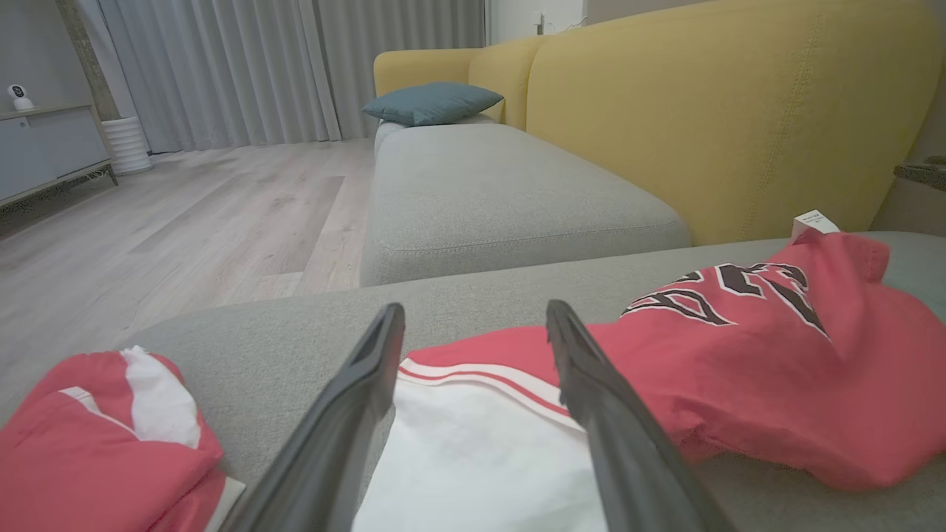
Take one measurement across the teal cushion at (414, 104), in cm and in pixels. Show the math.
True size ≈ 66.4 cm
Endpoints: (362, 108), (503, 98)
Apparent size = √((503 − 362)² + (108 − 98)²) = 141 px
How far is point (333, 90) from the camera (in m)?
3.183
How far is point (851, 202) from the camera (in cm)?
56.3
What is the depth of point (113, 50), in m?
2.681
